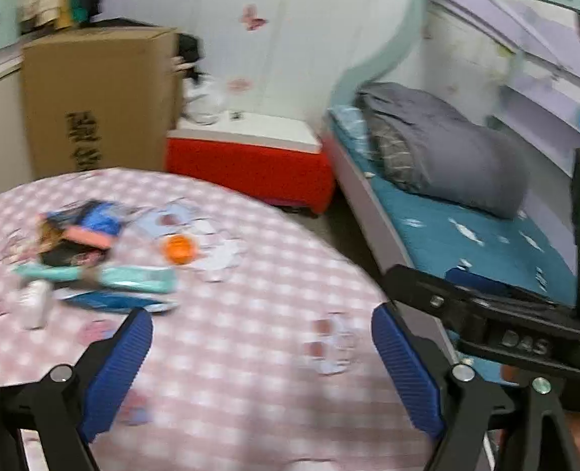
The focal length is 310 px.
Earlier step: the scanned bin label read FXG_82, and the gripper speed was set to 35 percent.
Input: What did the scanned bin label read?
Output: The scanned bin label read FXG_82.
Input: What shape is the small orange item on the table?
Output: The small orange item looks round.
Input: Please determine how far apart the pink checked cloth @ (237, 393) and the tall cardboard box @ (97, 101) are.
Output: approx. 0.848 meters
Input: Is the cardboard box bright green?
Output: No, the cardboard box is brown.
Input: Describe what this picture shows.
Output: A gripper with dark jaws reaches over a table with a checked covering that holds a few small items, with a cardboard box and a teal seat with a dark grey bundle on it in the background.
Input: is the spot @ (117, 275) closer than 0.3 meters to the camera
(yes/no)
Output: yes
